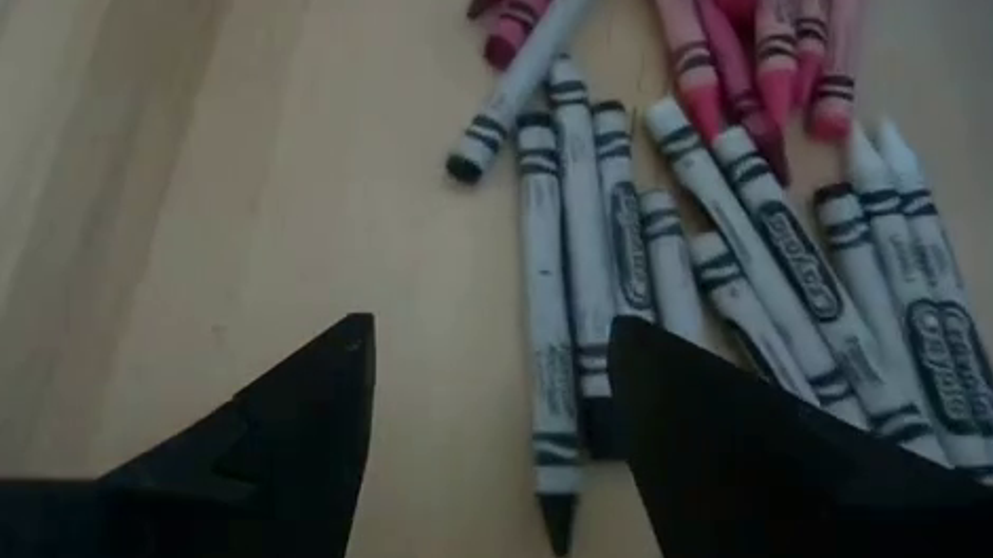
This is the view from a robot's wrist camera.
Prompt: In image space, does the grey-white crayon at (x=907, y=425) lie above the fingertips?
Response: No

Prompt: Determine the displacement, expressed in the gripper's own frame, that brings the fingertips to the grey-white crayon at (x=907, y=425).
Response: Right 0.085 m, then down 0.028 m, then forward 0.019 m

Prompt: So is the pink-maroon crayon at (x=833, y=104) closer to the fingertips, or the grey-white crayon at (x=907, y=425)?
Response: The grey-white crayon

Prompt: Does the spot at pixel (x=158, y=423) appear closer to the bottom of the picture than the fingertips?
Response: Yes

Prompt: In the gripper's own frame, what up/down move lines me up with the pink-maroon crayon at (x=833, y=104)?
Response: Up 0.028 m

